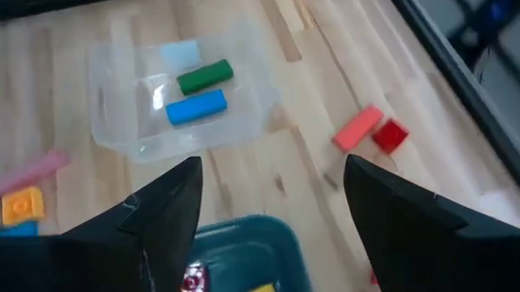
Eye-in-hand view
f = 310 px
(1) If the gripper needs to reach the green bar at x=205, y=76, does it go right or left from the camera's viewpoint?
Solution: Left
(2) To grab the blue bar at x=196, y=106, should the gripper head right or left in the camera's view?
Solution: Left
